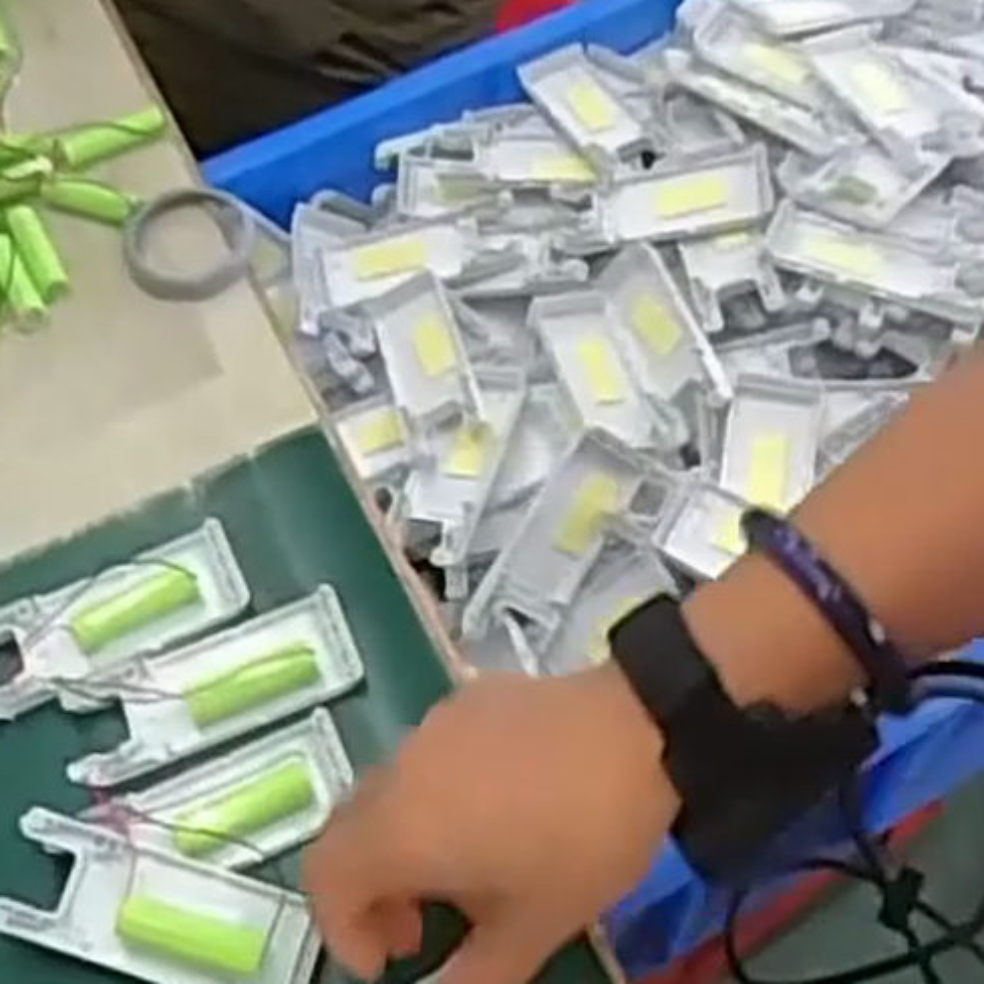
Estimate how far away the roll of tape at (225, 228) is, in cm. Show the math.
Edge pixels: (120, 244), (255, 244)
True span ≈ 6.1 cm
Span in pixels = 255 - 120 = 135 px
Focal length ≈ 1530 px
Distance = focal length · true span / span in pixels = 1530 · 6.1 / 135 = 69.1 cm
